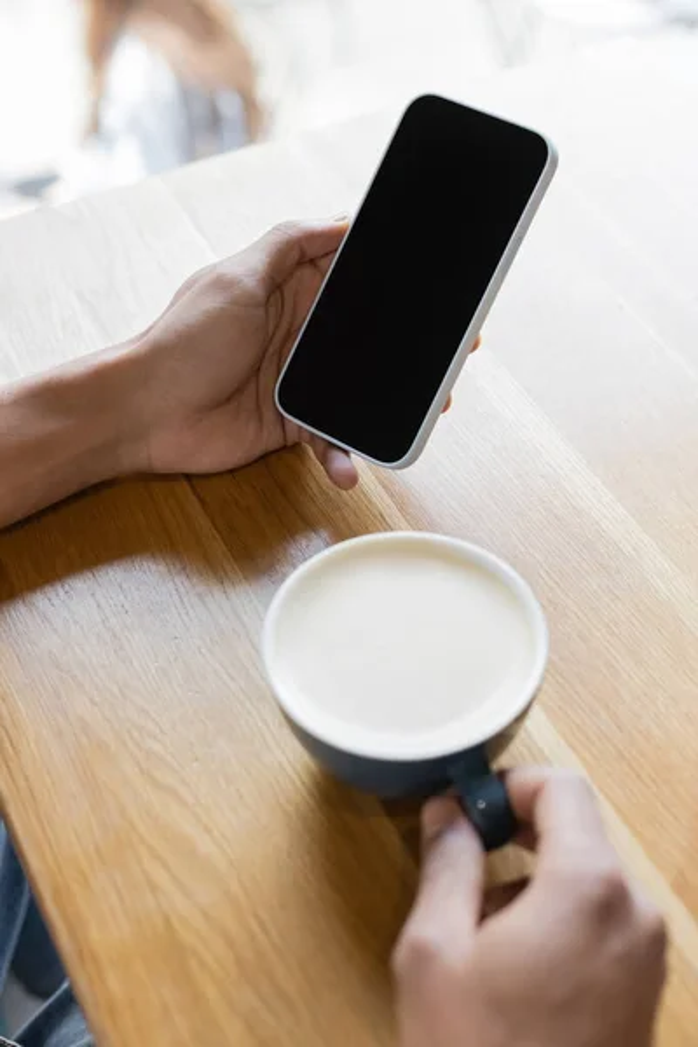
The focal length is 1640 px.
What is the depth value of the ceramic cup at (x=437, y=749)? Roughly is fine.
roughly 21 in
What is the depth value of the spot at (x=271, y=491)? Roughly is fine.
roughly 27 in
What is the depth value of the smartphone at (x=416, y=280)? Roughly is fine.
roughly 26 in
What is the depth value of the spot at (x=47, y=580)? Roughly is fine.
roughly 26 in
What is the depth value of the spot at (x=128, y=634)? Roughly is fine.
roughly 25 in
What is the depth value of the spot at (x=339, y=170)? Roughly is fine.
roughly 33 in
